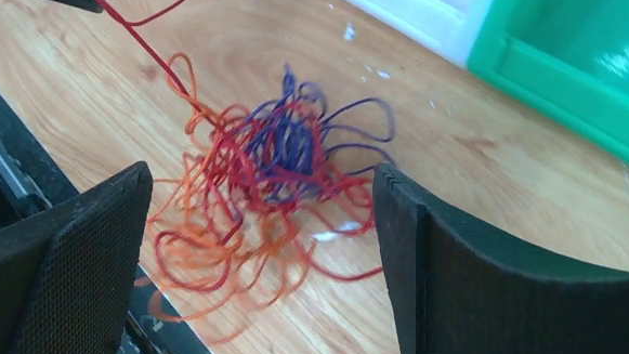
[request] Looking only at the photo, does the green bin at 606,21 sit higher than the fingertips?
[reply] yes
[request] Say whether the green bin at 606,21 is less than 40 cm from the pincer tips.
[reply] yes
